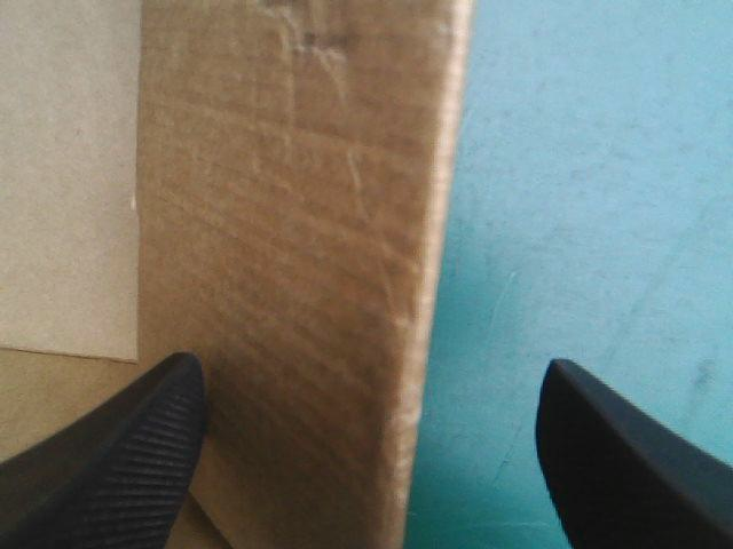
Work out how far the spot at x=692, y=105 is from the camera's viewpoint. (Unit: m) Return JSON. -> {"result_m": 0.183}
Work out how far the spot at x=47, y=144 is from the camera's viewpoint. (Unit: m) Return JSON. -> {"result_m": 0.184}
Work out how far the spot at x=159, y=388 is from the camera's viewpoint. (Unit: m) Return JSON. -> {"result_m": 0.100}
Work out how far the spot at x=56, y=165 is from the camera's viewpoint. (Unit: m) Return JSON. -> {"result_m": 0.185}
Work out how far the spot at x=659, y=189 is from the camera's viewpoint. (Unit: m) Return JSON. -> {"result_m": 0.186}
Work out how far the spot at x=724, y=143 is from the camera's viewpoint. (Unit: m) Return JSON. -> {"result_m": 0.184}
